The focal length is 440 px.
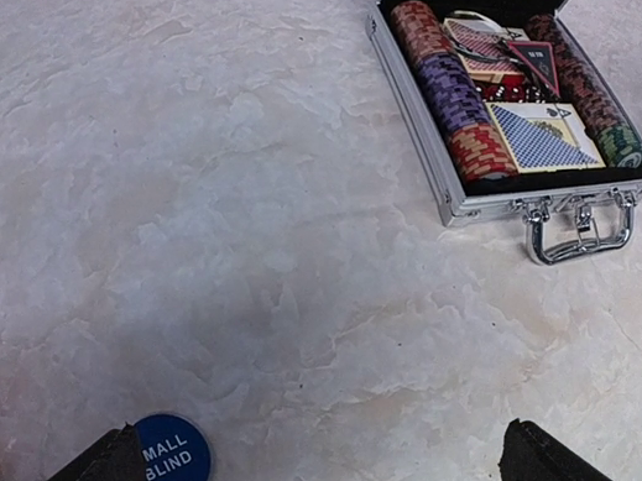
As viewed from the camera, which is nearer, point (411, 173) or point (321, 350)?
point (321, 350)

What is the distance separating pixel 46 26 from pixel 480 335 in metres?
0.47

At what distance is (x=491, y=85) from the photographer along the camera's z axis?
31.6 centimetres

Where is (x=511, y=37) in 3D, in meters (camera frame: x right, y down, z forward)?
(0.172, -0.183, 0.340)

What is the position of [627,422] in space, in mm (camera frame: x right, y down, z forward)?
(205, 121, 225)

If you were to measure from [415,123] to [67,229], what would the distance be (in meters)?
0.25

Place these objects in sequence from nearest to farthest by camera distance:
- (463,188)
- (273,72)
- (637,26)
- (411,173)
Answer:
(463,188) < (411,173) < (273,72) < (637,26)

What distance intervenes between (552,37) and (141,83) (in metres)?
0.36

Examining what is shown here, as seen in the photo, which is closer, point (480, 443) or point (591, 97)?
point (480, 443)

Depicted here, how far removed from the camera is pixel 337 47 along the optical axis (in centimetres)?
34.4

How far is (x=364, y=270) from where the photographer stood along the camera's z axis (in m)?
0.26

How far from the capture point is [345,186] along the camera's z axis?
11.12 inches

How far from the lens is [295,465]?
20.5 cm

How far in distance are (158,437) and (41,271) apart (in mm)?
128

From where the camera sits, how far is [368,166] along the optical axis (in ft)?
0.95

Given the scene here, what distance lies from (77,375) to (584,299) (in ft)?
1.06

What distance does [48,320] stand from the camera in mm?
223

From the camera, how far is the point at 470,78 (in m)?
0.29

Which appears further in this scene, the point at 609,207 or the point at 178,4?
the point at 178,4

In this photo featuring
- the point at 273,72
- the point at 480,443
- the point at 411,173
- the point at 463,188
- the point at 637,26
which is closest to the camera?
the point at 480,443

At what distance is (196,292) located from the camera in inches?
9.52

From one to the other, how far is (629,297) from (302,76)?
30.1 centimetres

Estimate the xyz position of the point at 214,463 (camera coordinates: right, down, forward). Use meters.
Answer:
(-0.055, 0.115, 0.202)
